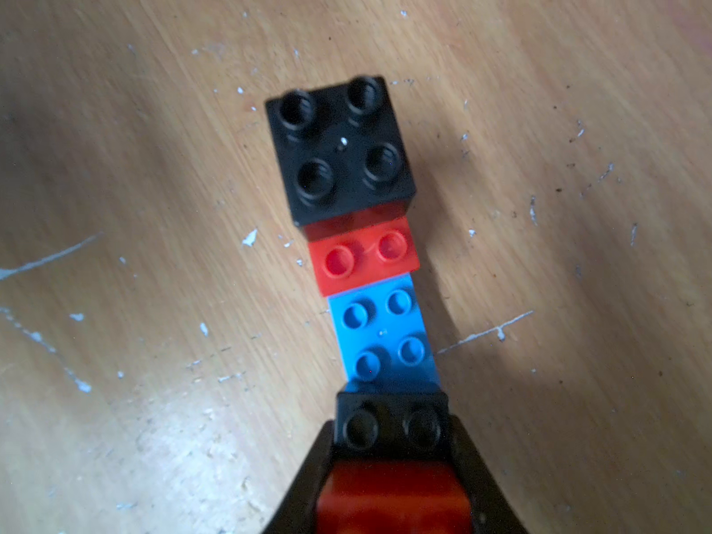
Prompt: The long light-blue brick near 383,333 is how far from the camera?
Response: 8.9 centimetres.

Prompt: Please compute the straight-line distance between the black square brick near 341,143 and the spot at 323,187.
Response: 1.1 centimetres.

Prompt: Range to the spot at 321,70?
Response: 14.2 centimetres.

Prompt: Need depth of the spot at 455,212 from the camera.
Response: 13.4 centimetres.

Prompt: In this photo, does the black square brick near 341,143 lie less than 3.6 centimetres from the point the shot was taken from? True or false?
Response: False.

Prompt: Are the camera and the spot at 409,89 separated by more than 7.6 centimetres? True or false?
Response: True.

